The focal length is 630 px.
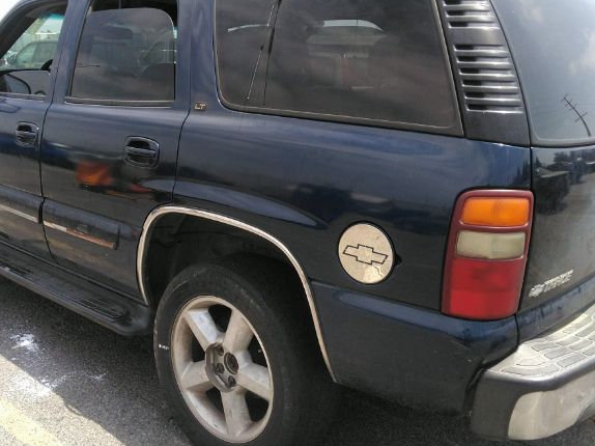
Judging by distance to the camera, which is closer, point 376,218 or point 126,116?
point 376,218

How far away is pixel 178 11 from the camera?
266cm

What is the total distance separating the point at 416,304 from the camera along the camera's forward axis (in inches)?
75.0

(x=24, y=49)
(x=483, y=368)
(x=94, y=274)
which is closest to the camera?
(x=483, y=368)

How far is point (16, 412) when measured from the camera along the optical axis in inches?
114

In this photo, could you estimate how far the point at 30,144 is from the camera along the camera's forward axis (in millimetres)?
3168

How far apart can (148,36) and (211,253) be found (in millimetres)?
1058

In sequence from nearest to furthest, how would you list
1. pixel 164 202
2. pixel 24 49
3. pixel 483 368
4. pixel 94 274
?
pixel 483 368 < pixel 164 202 < pixel 94 274 < pixel 24 49

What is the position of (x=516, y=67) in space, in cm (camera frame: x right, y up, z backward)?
(65, 46, -188)

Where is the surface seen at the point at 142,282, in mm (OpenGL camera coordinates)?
(-690, -265, -2766)

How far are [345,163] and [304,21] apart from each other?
2.03 ft

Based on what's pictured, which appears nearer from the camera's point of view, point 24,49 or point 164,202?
point 164,202

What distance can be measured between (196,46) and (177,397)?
1484mm

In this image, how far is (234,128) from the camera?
2.32m

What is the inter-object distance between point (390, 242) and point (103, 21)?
79.0 inches

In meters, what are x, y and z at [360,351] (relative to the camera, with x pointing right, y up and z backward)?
(0.20, -0.41, -2.03)

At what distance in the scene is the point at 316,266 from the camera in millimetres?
2070

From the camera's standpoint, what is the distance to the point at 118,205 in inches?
108

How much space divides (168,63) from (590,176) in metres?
1.73

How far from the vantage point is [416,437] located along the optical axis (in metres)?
2.86

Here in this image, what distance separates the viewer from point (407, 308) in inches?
75.4

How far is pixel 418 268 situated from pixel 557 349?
0.52m

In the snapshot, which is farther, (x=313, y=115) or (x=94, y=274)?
(x=94, y=274)
